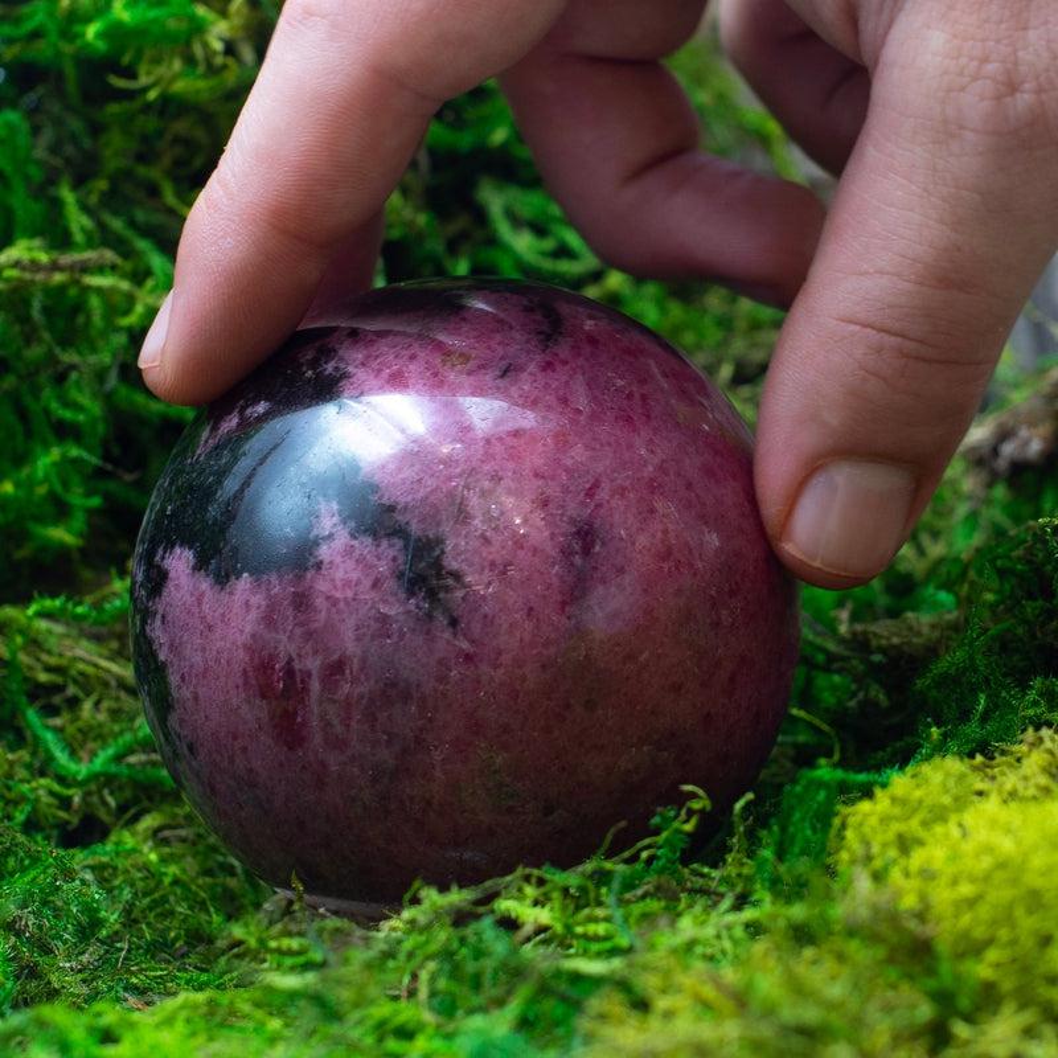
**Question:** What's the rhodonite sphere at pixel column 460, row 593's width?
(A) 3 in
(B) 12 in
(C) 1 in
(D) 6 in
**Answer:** A

